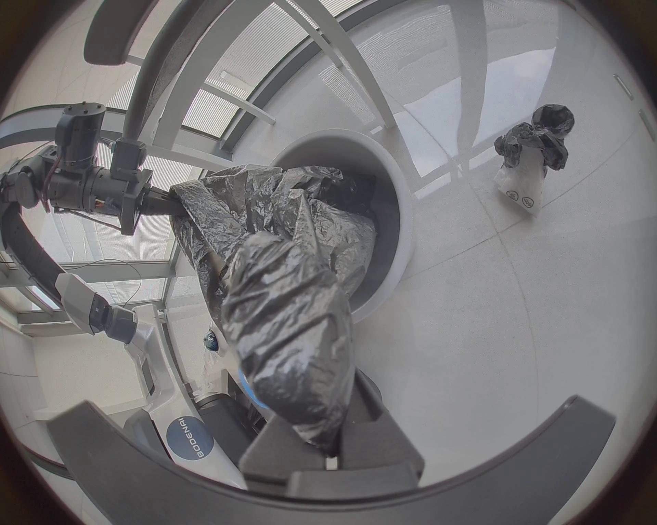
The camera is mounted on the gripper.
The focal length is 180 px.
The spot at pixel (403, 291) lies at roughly 35.9 cm from the camera.
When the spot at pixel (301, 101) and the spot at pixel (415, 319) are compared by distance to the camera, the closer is the spot at pixel (415, 319).
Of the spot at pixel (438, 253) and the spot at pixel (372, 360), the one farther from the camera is the spot at pixel (372, 360).
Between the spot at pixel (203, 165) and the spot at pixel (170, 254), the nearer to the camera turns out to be the spot at pixel (203, 165).
